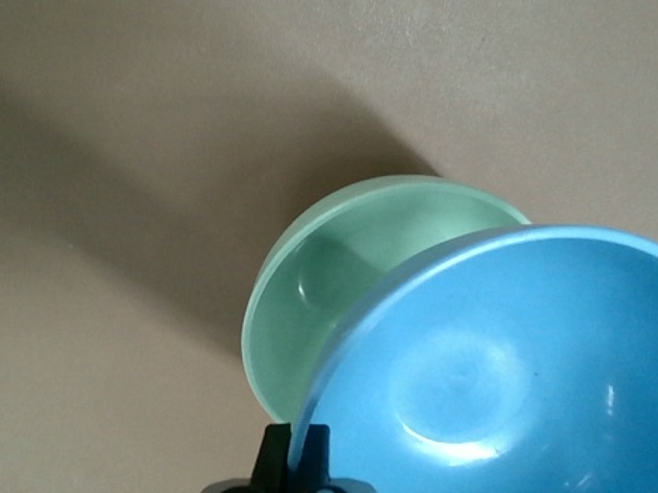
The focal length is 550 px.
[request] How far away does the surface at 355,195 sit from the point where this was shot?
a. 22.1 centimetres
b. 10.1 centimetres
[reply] a
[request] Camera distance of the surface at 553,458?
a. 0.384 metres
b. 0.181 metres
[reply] b
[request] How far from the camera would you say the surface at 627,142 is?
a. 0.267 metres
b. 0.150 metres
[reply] a
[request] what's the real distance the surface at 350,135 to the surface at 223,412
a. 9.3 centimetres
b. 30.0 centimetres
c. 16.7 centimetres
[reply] c
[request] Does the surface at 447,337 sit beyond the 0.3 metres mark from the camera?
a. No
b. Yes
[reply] a
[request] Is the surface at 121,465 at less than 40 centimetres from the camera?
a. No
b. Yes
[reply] b
